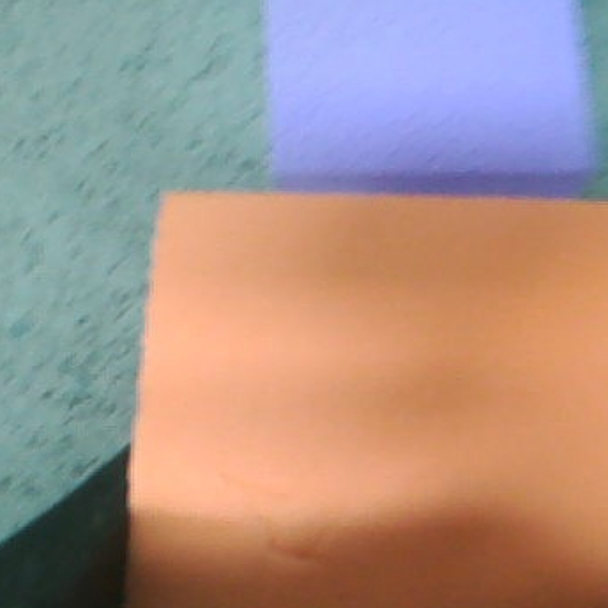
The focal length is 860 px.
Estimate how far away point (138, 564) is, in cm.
8.7
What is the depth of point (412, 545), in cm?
8.7
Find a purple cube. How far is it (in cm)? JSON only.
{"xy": [423, 43], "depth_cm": 16.8}
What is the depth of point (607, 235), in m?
0.093
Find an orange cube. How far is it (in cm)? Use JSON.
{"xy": [414, 465], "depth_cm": 8.8}
